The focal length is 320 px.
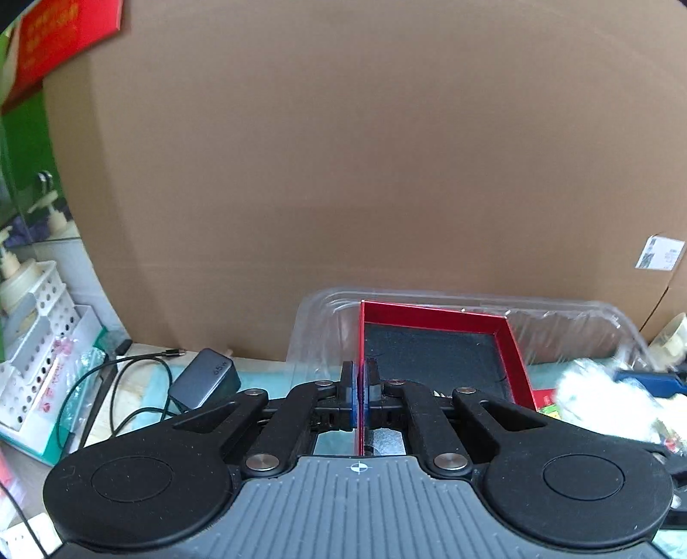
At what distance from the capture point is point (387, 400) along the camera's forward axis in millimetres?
108

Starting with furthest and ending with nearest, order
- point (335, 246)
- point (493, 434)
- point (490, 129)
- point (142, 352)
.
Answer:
point (142, 352) → point (335, 246) → point (490, 129) → point (493, 434)

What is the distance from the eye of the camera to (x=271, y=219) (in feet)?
0.708

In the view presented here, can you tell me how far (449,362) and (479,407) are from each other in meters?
0.104

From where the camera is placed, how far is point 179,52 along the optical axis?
13.7 cm

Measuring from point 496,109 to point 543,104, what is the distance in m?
0.035

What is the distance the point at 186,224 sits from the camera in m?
0.218

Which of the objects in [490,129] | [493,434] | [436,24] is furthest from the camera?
[490,129]

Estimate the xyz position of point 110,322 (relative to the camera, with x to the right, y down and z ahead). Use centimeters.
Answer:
(-29.7, 3.7, 30.8)

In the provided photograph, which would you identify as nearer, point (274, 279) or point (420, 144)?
point (420, 144)

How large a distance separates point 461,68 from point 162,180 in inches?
8.39

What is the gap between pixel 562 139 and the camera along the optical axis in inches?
6.57

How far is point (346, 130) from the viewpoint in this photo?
6.94 inches

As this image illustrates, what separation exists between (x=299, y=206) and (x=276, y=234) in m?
0.029

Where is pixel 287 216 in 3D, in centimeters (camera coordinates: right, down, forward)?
(-4.7, -5.2, 21.4)

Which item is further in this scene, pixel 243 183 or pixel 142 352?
pixel 142 352

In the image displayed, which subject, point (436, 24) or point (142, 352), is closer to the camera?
point (436, 24)

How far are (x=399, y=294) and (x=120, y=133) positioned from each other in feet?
0.804

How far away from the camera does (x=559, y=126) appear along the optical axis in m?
0.161

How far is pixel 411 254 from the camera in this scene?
0.231 m

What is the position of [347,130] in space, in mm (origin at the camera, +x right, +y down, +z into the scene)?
(-5, -96, 177)

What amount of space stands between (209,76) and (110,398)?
1.052 feet

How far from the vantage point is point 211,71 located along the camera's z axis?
149mm
